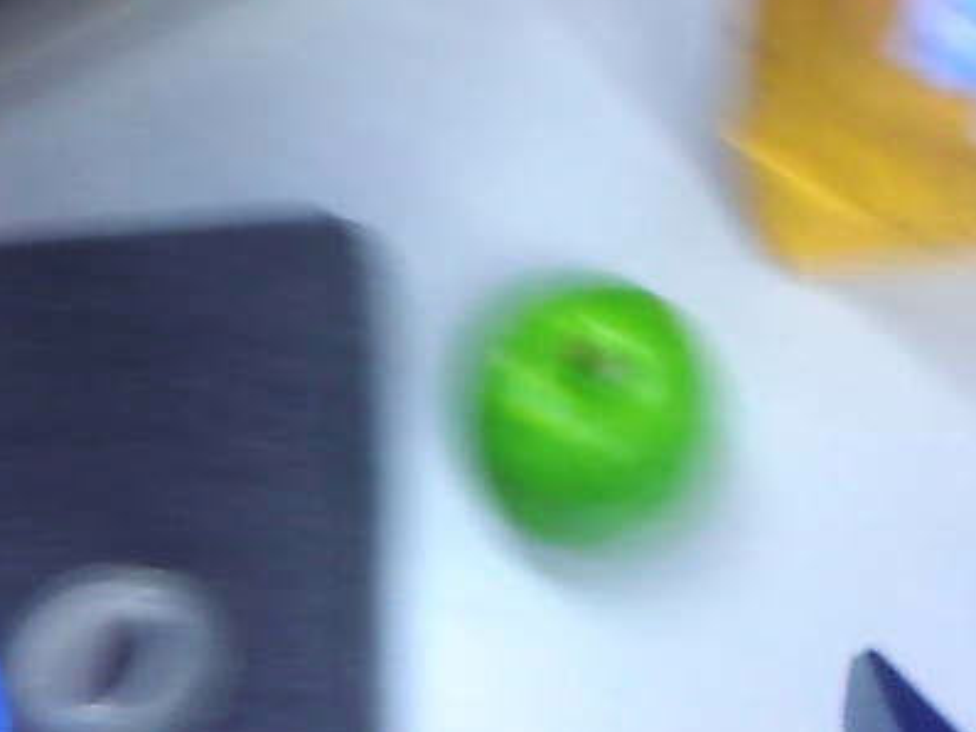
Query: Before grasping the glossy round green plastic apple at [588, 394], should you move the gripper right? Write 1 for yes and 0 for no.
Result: 1
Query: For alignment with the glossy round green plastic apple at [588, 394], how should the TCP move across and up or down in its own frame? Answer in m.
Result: 0.025 metres to the right, 0.106 metres down
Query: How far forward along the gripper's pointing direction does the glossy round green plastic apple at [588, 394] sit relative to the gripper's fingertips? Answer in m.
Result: Approx. 0.174 metres
